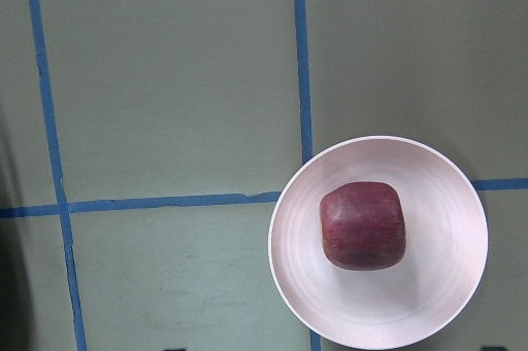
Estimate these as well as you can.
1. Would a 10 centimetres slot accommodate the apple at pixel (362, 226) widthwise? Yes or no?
yes
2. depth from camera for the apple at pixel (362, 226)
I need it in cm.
37.6 centimetres
